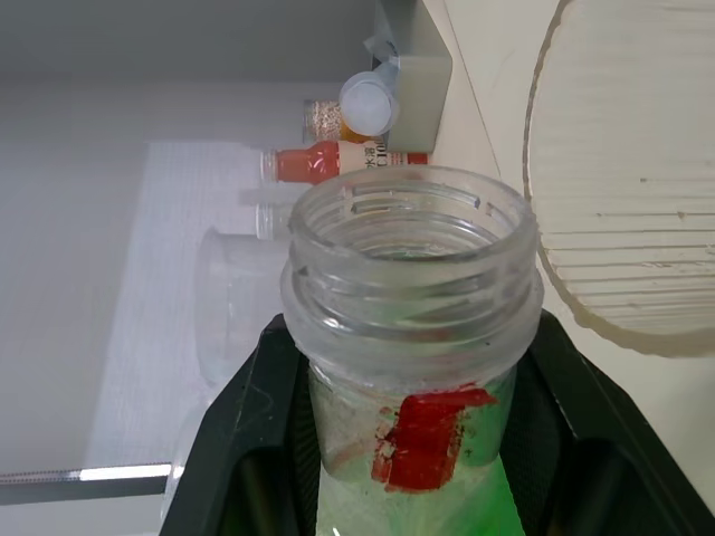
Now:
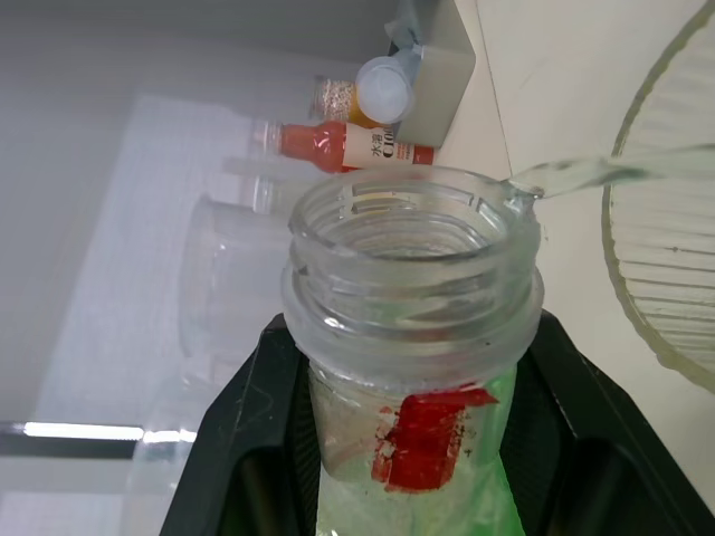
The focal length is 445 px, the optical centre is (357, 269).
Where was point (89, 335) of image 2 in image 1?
[121, 378]
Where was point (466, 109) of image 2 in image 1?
[450, 111]
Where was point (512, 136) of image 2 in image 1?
[494, 131]
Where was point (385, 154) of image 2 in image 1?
[380, 165]
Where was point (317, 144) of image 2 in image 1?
[312, 165]
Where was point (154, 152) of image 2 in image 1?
[163, 195]
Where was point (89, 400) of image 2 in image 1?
[128, 441]
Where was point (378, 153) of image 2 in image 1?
[372, 165]
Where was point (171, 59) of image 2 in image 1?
[168, 105]
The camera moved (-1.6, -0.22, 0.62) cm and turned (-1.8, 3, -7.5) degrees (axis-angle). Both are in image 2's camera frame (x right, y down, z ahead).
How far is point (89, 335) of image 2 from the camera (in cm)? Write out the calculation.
In image 1: (121, 378)
Lens distortion: small
Corrected for the turn = (121, 378) rotated by (1.8, -3, 7.5) degrees = (80, 332)
Shift in x = 80 − 89 = -9 px, too small to triangulate
Depth by eye ≈ 63.7 cm
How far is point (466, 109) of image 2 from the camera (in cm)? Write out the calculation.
In image 1: (450, 111)
Lens distortion: small
Corrected for the turn = (450, 111) rotated by (1.8, -3, 7.5) degrees = (448, 109)
Shift in x = 448 − 466 = -18 px
Pixels from centre = 448 − 357 = 91 px
Depth = (focal length × move right − pixels from centre × move ahead) / shift = (445 × (-1.6) − 91 × 0.62) / (-18) = (-712 − 56.42) / (-18) = -768.42 / (-18) = 42.7 cm
